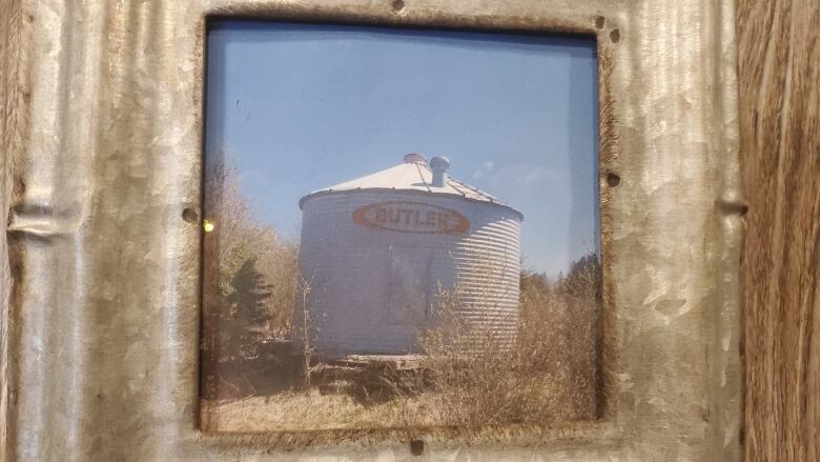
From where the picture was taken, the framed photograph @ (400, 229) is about 266 mm away.
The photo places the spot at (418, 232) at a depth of 266 mm.
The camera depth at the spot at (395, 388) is 264 mm.
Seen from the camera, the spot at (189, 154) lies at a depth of 258 mm.
